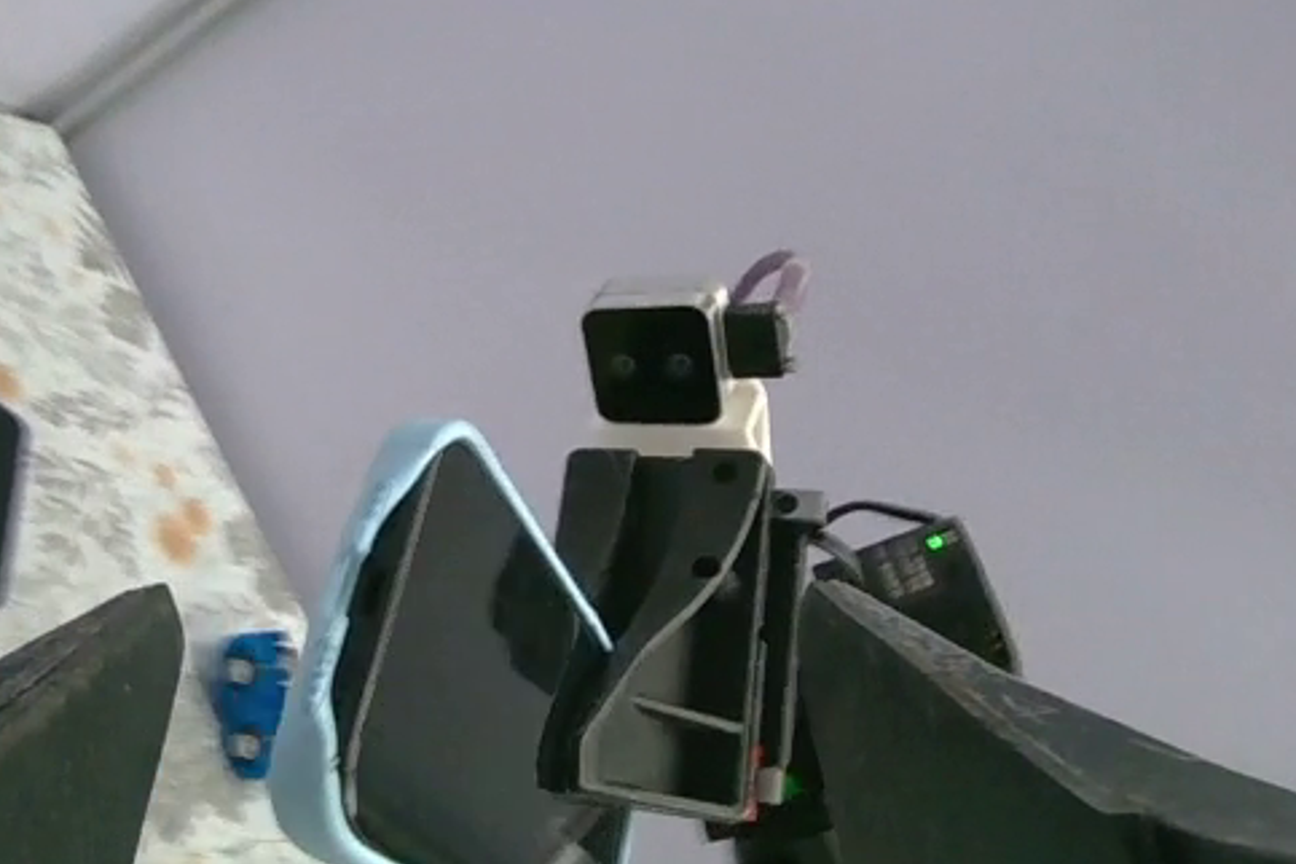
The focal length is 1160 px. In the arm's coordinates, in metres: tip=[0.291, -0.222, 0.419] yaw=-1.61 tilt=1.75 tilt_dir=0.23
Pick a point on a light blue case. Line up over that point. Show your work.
Light blue case: pixel (304, 766)
Going straight down, the gripper lands: left of the picture
Gap right in the picture ~ 0.012 m
Gap up in the picture ~ 0.002 m
Picture right, in the arm's axes = (cos(yaw), sin(yaw)) = (cos(-1.61), sin(-1.61)) = (-0.039, -0.999)
Picture up, in the arm's axes = (-sin(yaw), cos(yaw)) = (0.999, -0.039)
Move = gap right * picture right + gap up * picture up = 0.012 * (-0.039, -0.999) + 0.002 * (0.999, -0.039) = (0.002, -0.012) m
New position = tip + move = (0.291, -0.222) + (0.002, -0.012) = (0.293, -0.234) m
Length of the move = sqrt(0.002**2 + (-0.012)**2) = 0.012 m
Lined up before the move (within 0.02 m)? 0.012 < 0.02, so yes
